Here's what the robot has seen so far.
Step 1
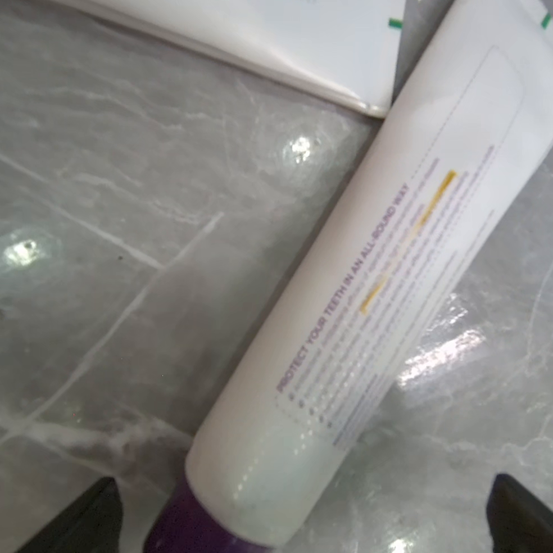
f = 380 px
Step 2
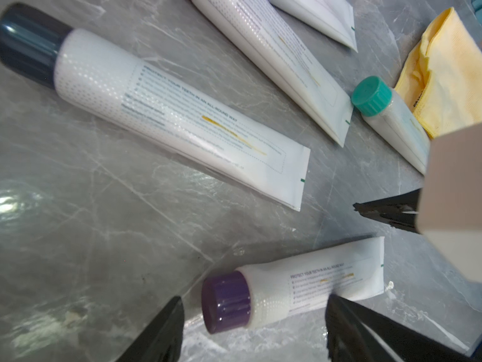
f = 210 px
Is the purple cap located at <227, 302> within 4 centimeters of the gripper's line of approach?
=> yes
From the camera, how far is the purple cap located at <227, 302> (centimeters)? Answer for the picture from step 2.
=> approximately 11.4 centimeters
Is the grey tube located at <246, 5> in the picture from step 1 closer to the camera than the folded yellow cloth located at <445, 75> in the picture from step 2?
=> yes
